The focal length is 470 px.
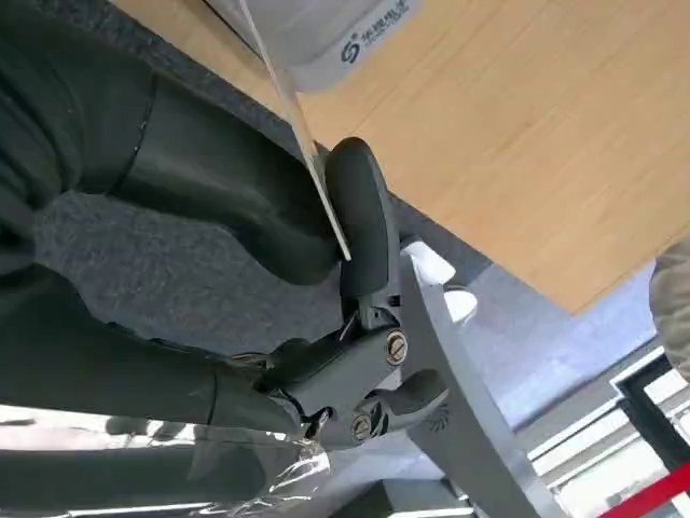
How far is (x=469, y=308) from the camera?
1924 millimetres

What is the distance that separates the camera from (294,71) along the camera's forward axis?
20.7cm

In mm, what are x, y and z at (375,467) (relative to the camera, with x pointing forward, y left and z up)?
(2888, -194, -1303)

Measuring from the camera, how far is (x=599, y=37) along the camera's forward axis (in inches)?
10.99

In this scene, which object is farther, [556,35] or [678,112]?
[678,112]

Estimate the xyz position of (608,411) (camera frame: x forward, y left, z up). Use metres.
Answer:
(3.324, -1.937, -1.122)

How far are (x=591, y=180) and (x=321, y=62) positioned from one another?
271 mm

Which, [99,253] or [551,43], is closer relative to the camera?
[551,43]

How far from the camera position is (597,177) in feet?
1.23

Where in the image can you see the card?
(298,130)

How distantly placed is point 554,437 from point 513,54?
3.57m

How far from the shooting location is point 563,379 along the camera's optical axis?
293.3 centimetres

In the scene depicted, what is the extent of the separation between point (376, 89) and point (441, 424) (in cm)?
111.0

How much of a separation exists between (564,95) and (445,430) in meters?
1.05

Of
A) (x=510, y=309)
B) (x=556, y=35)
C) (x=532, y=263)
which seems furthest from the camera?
(x=510, y=309)

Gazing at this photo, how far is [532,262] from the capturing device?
43.0cm

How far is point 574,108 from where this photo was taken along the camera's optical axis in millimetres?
313

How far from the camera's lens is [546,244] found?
416 millimetres
